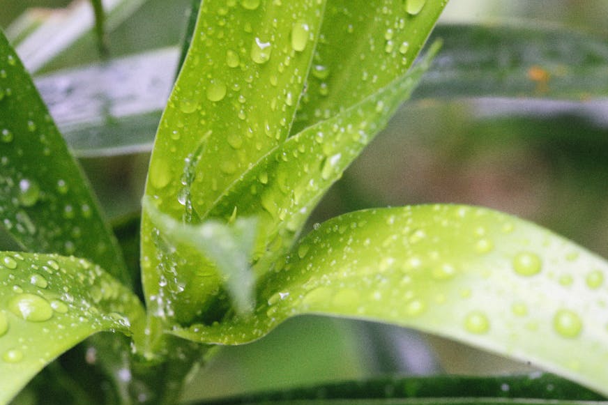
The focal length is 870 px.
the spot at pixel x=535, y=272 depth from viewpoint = 7.5cm
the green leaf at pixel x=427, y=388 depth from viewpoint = 12.0cm
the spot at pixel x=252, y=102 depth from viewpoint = 9.8cm
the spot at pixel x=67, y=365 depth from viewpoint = 12.7cm
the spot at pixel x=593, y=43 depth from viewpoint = 13.8cm
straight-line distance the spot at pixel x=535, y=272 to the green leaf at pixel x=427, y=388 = 4.8cm
